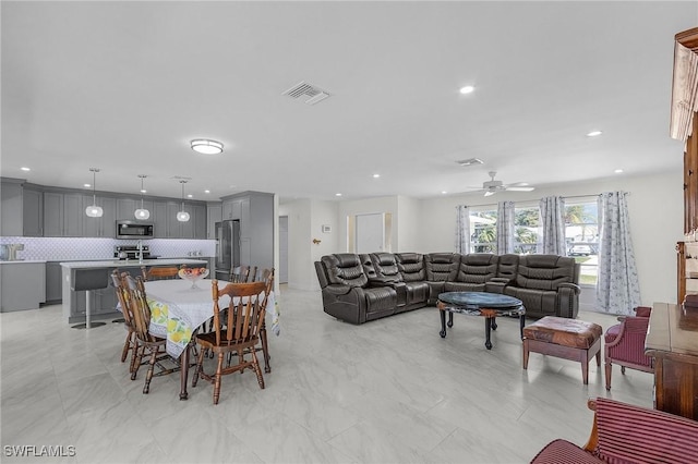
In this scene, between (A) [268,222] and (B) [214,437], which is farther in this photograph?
(A) [268,222]

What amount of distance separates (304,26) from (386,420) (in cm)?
259

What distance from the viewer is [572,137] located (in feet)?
11.8

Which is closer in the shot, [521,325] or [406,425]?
[406,425]

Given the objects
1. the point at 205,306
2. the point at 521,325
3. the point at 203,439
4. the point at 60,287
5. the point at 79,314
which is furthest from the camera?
the point at 60,287

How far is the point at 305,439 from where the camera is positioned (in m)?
2.15

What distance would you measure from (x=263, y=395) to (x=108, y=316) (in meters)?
4.24

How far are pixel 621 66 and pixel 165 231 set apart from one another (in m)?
8.95

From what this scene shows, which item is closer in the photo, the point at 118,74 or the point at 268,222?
the point at 118,74

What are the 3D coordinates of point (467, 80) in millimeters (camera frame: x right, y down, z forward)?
(834, -1072, 2309)

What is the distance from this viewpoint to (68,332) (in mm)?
4602

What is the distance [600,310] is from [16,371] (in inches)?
336

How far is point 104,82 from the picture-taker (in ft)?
7.63

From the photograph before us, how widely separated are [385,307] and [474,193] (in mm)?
4020

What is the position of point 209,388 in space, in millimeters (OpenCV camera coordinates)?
(-1236, 1391, 2910)

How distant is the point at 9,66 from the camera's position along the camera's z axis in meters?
2.10

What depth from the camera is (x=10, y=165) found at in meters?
4.87

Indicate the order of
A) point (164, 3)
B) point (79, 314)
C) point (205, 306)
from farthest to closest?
point (79, 314)
point (205, 306)
point (164, 3)

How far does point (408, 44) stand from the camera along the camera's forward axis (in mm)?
1892

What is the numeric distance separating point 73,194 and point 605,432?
9.20 metres

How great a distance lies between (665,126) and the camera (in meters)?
3.27

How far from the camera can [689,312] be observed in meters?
1.96

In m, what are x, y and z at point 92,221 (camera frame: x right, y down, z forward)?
(-5.71, -0.23, 7.28)
